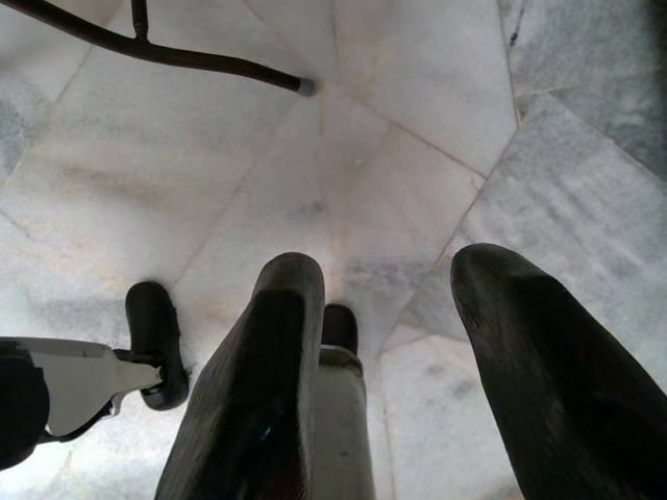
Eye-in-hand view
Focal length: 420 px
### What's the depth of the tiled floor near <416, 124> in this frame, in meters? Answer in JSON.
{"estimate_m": 0.641}

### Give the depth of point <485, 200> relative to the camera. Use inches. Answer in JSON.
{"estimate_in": 25.1}

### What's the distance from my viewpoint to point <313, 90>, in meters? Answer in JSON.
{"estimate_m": 0.644}

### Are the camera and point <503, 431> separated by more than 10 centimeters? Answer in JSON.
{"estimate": false}

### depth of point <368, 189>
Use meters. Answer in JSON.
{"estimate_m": 0.640}

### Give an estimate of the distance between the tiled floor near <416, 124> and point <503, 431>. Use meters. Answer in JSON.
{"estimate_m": 0.611}

